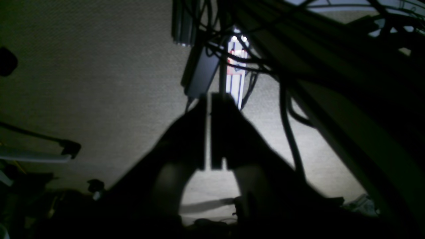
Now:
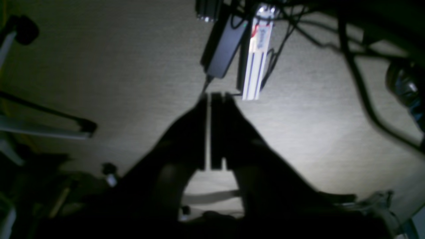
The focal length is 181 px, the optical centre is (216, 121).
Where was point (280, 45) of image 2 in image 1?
[258, 65]
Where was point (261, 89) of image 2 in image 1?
[243, 106]
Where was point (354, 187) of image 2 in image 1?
[341, 191]
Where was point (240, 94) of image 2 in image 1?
hidden
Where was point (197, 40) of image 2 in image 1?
[175, 63]
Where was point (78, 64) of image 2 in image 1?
[56, 89]
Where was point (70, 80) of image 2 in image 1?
[49, 104]
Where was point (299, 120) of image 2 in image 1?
[282, 133]
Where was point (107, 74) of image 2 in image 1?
[87, 98]
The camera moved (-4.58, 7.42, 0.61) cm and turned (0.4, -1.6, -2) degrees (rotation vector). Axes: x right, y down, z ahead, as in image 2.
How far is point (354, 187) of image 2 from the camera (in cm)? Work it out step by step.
Same point in image 1: (341, 191)
Lens distortion: small
Without the rotation = (341, 191) rotated by (-0.4, 1.6, 2) degrees = (346, 198)
Disparity in y = 198 − 187 = 11 px
Pixels from centre = 198 − 121 = 77 px
Depth = (focal length × move down − pixels from centre × move ahead) ÷ disparity = (181 × 7.42 − 77 × 0.61) ÷ 11 = (1343.02 − 46.97) ÷ 11 = 1296.05 ÷ 11 = 117.8 cm
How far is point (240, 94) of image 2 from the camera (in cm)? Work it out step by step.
Same point in image 1: hidden, so can't triangulate
Depth ≈ 69.8 cm
